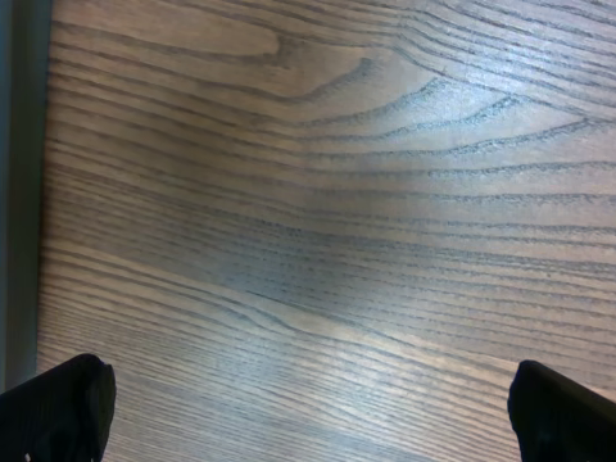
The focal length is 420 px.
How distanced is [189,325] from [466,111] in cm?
17.1

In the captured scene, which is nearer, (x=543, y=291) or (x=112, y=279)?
(x=543, y=291)

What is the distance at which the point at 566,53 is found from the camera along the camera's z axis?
165mm

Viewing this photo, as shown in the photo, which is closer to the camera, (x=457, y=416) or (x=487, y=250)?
(x=487, y=250)

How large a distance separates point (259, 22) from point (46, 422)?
0.159 metres

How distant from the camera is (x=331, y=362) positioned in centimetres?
22.0

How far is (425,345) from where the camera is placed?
0.694ft

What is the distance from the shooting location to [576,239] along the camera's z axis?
18.7 centimetres

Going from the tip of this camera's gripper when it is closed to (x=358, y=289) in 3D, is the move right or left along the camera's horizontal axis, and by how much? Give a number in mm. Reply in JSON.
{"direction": "right", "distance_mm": 26}

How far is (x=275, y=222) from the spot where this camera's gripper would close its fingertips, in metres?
0.112

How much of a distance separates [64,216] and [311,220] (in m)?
0.126

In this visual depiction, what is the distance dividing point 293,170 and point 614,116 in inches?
5.34

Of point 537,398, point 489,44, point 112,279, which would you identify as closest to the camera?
point 537,398

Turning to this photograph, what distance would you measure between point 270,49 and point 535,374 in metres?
0.153

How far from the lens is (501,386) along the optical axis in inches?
8.45

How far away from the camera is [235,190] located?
197mm

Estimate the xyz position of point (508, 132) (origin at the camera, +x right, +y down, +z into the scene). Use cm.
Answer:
(8.5, -4.2, 17.6)

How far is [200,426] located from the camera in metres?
0.244

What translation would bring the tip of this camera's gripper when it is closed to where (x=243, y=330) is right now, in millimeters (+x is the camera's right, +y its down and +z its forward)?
(-33, 19, 125)

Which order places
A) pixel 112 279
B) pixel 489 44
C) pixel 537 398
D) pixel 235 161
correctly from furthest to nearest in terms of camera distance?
pixel 112 279, pixel 235 161, pixel 489 44, pixel 537 398

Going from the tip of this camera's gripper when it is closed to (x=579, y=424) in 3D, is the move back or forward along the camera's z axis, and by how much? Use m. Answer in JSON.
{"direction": "back", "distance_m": 0.023}

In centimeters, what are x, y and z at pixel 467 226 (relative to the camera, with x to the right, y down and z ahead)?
(7.3, -0.2, 19.1)

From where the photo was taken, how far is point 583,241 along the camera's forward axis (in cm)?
18.7

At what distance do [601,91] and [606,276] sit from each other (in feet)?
0.273

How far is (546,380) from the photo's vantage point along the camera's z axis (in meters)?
0.083

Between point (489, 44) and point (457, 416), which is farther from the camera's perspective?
point (457, 416)

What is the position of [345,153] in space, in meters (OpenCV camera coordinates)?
(0.017, -0.035, 0.186)
